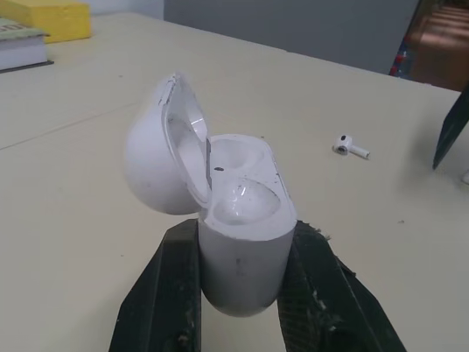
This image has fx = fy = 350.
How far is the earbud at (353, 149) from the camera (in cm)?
29.2
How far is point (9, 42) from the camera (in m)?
0.395
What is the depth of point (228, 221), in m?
0.070
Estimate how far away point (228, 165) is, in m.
0.084
